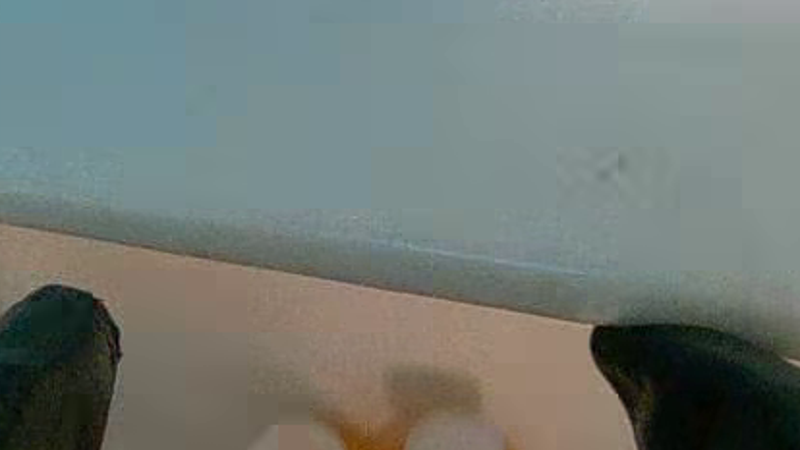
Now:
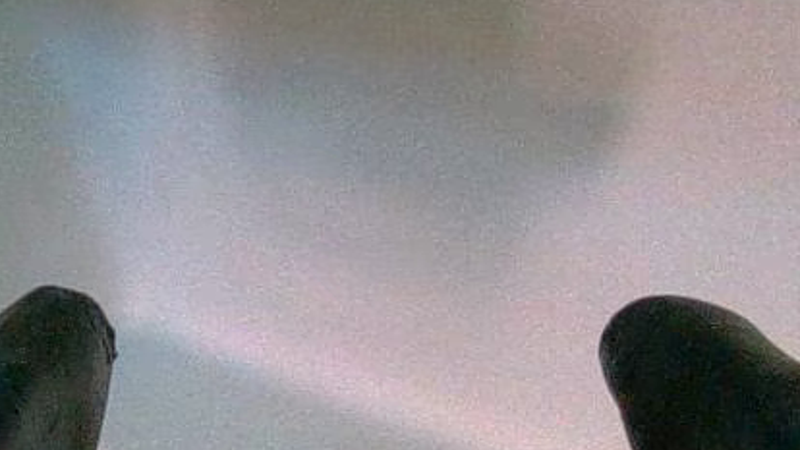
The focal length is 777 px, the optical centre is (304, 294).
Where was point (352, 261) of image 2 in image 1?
out of view
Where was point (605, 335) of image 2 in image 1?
on the gripper
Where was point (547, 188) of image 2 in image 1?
out of view
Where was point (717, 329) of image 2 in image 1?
on the gripper
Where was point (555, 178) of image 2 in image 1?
out of view
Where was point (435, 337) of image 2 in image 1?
out of view
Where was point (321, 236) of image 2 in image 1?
out of view
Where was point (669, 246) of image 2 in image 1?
out of view
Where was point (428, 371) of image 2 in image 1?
out of view
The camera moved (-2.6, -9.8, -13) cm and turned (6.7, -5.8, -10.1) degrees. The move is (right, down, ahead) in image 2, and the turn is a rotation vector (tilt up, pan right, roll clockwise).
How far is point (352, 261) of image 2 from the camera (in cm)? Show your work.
Same point in image 1: out of view, so can't triangulate
Estimated depth ≈ 22.8 cm
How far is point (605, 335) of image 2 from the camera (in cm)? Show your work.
Same point in image 1: it moves with the camera, so can't triangulate
Estimated depth ≈ 10.5 cm
